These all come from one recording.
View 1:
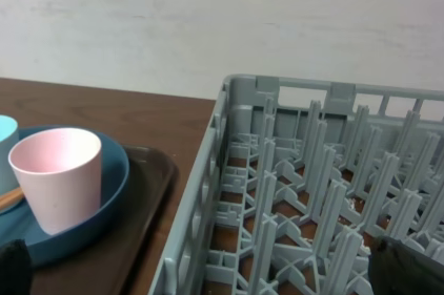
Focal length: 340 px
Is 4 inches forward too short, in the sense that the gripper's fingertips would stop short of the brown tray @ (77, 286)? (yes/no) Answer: yes
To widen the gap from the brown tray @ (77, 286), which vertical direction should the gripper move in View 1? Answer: up
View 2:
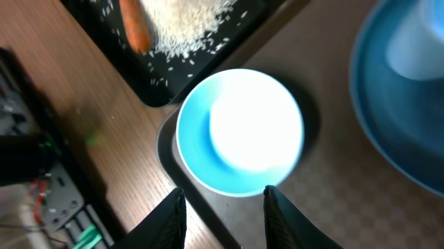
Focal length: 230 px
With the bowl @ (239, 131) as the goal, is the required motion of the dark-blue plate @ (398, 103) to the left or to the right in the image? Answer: left
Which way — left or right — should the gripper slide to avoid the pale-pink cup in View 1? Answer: right
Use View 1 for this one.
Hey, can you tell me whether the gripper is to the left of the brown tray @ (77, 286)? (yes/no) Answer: no
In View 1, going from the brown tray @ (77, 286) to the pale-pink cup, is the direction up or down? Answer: up
